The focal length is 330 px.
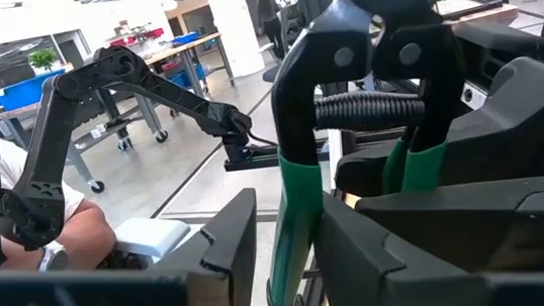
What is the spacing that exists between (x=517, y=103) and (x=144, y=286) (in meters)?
0.138

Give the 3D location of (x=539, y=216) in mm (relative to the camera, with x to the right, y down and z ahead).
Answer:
(67, 16, 85)

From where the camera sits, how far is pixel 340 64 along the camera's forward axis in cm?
7.6

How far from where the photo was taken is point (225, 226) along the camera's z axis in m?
0.076

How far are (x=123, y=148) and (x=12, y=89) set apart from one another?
1.488 m

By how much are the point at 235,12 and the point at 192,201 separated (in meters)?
3.994

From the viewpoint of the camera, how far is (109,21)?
5.092 metres

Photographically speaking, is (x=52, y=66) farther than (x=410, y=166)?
Yes

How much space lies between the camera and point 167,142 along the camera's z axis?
4.092 m

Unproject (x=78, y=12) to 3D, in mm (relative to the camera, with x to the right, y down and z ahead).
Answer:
(-2958, -2147, 4817)

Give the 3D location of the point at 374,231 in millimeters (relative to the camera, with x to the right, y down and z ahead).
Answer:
(23, 18, 76)

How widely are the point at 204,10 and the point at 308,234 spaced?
627.6cm

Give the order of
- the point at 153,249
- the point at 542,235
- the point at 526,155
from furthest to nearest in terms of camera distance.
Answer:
the point at 153,249 > the point at 526,155 > the point at 542,235

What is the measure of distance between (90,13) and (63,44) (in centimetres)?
65.6

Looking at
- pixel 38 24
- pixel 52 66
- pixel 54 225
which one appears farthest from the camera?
pixel 38 24

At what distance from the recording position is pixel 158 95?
0.545 meters

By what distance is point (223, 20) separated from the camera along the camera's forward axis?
18.123 ft

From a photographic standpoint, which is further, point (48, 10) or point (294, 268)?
point (48, 10)

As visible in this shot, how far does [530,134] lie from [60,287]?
5.46 inches

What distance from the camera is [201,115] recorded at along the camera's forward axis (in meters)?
0.662

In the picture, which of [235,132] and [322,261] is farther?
[235,132]

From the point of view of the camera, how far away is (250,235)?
0.078 meters

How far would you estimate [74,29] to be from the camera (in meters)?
4.801
